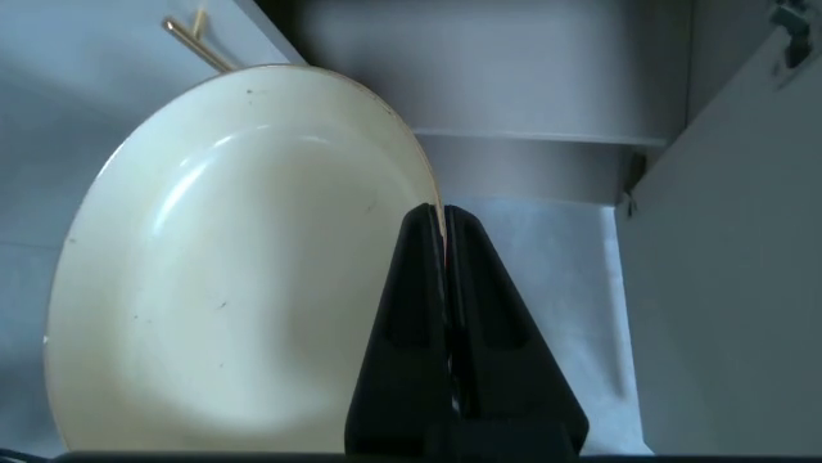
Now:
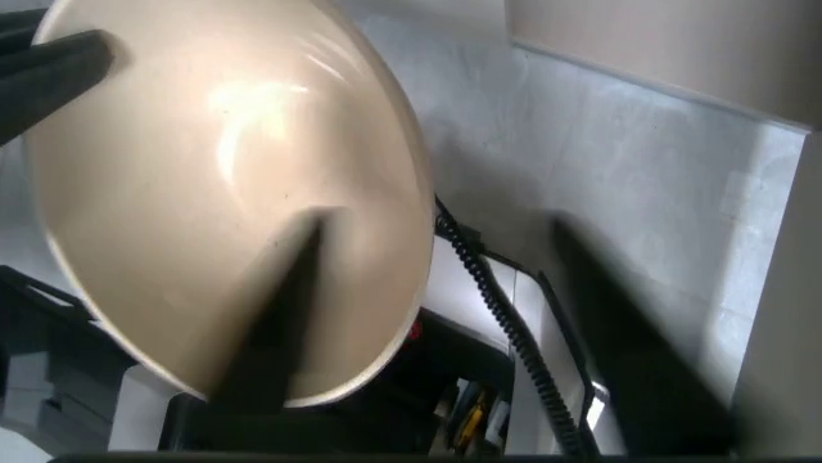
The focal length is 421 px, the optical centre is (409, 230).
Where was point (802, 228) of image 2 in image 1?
[627, 271]
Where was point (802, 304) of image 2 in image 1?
[639, 322]
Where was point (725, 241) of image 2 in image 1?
[607, 292]
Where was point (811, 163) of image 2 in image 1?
[619, 228]
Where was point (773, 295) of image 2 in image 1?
[631, 322]
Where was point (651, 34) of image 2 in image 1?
[499, 168]
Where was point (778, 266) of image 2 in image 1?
[628, 301]
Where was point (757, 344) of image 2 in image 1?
[634, 361]
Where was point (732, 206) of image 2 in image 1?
[603, 266]
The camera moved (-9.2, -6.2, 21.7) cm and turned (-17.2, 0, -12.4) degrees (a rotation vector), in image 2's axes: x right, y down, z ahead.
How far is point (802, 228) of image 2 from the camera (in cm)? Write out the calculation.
In image 1: (627, 271)
Lens distortion: small
Without the rotation = (627, 271) rotated by (17.2, 0, 12.4) degrees = (627, 191)
Disparity in x = 627 - 802 = -175 px
Pixels from centre = 627 - 409 = 218 px
Depth = (focal length · move right - pixels from centre · move ahead) / disparity = (421 · (-9.2) - 218 · 21.7) / (-175) = (-3873.2 - 4730.6) / (-175) = -8603.8 / (-175) = 49.2 cm
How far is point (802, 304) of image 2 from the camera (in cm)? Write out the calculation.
In image 1: (639, 322)
Lens distortion: small
Without the rotation = (639, 322) rotated by (17.2, 0, 12.4) degrees = (620, 241)
Disparity in x = 620 - 802 = -182 px
Pixels from centre = 620 - 409 = 211 px
Depth = (focal length · move right - pixels from centre · move ahead) / disparity = (421 · (-9.2) - 211 · 21.7) / (-182) = (-3873.2 - 4578.7) / (-182) = -8451.9 / (-182) = 46.4 cm
